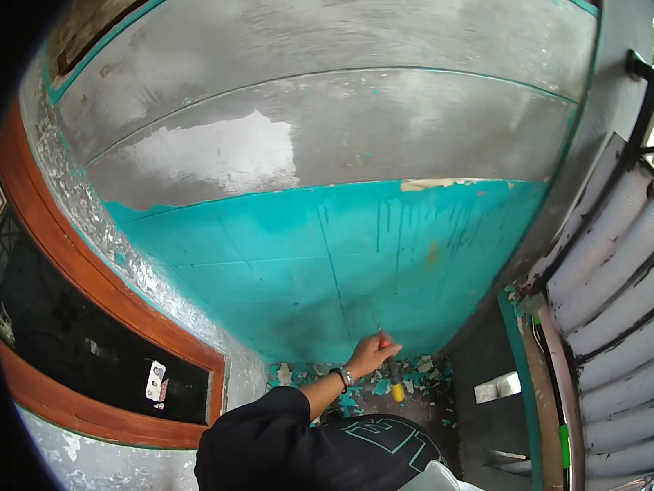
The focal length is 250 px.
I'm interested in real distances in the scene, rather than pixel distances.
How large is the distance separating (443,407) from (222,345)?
125.0cm

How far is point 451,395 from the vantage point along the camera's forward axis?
1165mm

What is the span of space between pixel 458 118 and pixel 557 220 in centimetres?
42.0

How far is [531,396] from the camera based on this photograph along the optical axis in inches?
17.13

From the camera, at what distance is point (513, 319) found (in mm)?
588

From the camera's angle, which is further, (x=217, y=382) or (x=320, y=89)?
(x=217, y=382)

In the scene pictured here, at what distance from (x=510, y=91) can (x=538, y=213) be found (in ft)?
1.081

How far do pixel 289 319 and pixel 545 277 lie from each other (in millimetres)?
883

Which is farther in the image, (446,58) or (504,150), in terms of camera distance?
(504,150)

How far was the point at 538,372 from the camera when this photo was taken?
445mm

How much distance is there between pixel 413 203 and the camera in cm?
46.1

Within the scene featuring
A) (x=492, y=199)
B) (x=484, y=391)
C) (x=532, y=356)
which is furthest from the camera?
(x=484, y=391)

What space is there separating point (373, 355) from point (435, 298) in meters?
0.342

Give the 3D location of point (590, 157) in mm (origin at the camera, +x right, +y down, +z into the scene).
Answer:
(540, -194, 277)

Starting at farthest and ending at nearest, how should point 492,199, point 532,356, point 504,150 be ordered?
point 532,356 → point 492,199 → point 504,150

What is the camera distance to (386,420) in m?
0.368

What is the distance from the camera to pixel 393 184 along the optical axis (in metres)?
0.429

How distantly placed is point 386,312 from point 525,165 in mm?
653

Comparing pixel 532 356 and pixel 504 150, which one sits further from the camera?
pixel 532 356

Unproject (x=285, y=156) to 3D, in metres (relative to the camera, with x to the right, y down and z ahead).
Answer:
(-0.072, -0.144, 0.393)

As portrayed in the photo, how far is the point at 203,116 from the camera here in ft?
1.065

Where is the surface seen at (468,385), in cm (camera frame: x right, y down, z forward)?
(67.8, 70.8, 96.4)

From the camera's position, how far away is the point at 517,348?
53.7 centimetres
